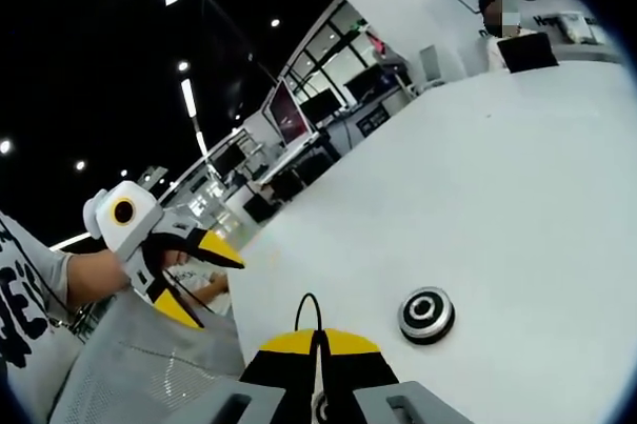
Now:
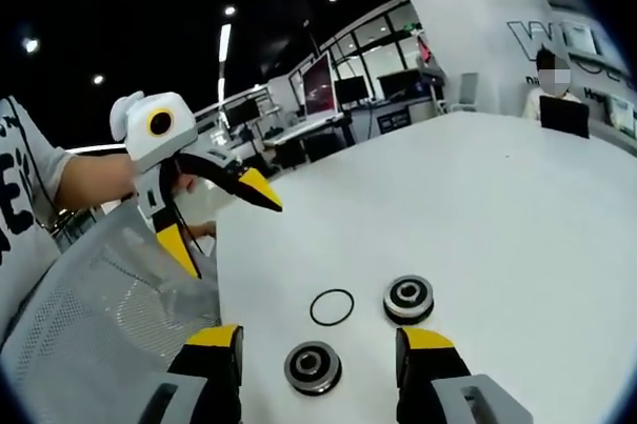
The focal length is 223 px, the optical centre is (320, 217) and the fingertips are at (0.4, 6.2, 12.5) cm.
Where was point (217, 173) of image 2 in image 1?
[183, 244]
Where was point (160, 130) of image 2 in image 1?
[126, 218]
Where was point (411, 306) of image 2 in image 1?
[428, 324]
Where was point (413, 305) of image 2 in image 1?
[430, 322]
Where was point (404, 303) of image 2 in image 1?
[420, 322]
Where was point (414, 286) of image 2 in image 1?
[427, 300]
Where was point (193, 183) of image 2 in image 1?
[181, 255]
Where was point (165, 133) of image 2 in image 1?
[131, 219]
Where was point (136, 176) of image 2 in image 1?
[123, 264]
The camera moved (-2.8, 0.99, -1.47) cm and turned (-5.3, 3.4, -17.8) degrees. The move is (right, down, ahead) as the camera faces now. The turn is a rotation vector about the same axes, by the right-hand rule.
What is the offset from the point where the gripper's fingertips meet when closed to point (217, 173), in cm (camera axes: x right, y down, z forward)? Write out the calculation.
Match in image 1: (183, 244)
Lens distortion: too large to triangulate
Depth ≈ 19.1 cm
Right of the camera ≈ -9.7 cm
Down from the camera ≈ -4.2 cm
Offset = (right, down, depth) − fingertips = (-9.7, -4.2, 19.1) − (0.4, 6.2, 12.5) = (-10.1, -10.4, 6.6) cm
Is that point where the fingertips would close? no
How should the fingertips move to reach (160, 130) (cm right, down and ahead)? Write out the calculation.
Match in image 1: (126, 218)
Lens distortion: too large to triangulate
Depth ≈ 15.4 cm
Right of the camera ≈ -14.6 cm
Down from the camera ≈ -7.9 cm
Offset = (right, down, depth) − fingertips = (-14.6, -7.9, 15.4) − (0.4, 6.2, 12.5) = (-15.0, -14.1, 2.9) cm
Is that point where the fingertips would close? no
